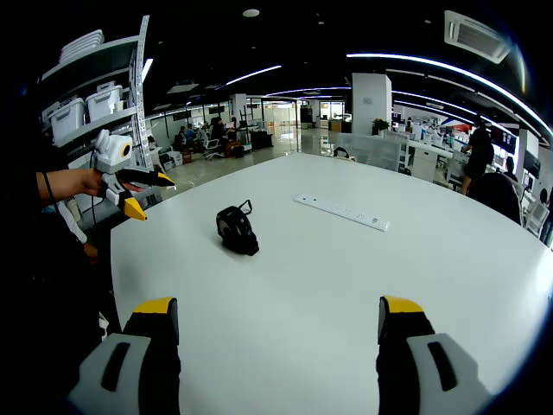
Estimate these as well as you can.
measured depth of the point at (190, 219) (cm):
51.5
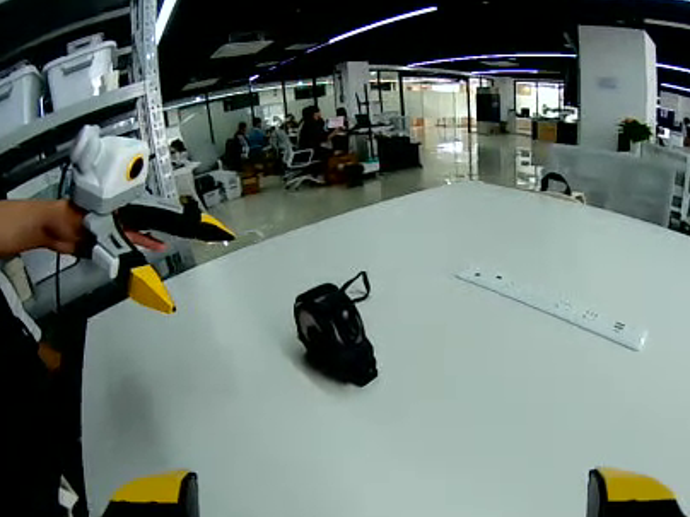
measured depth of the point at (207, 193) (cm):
459.1
